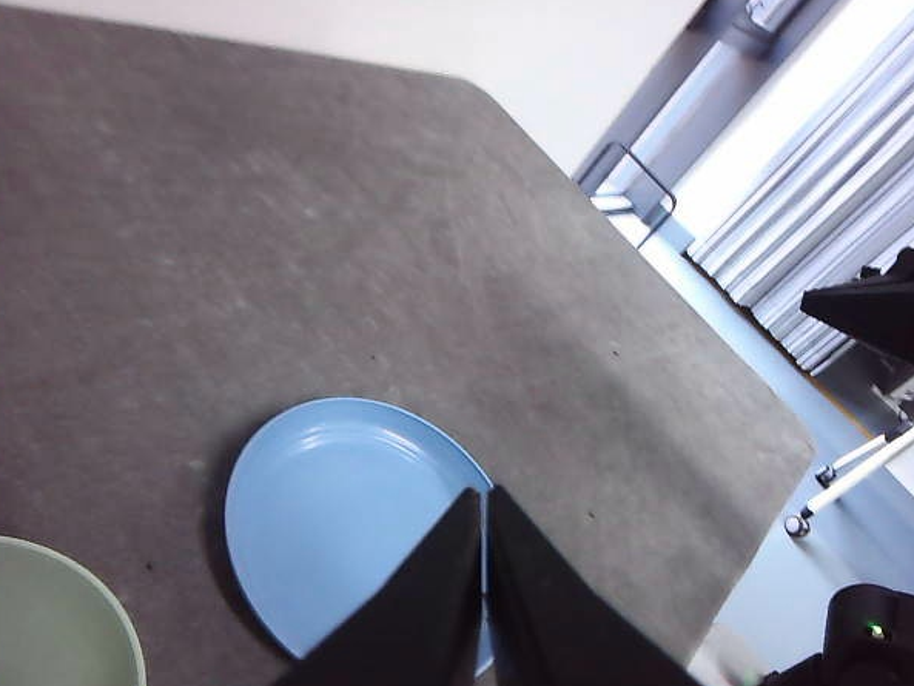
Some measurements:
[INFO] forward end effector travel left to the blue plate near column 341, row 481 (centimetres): 29.7
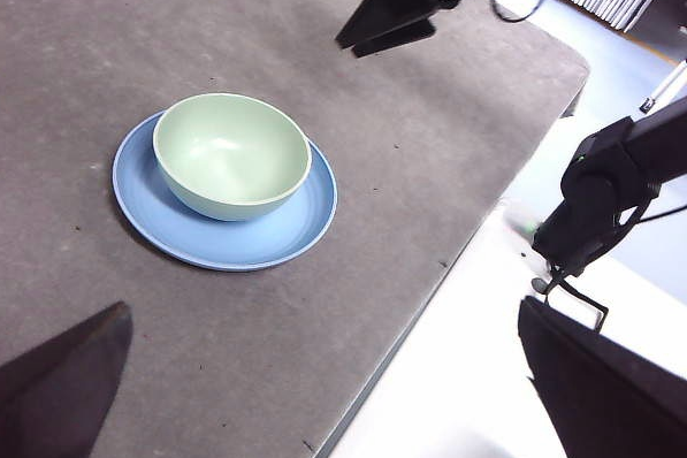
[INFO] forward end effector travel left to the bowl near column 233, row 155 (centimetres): 38.6
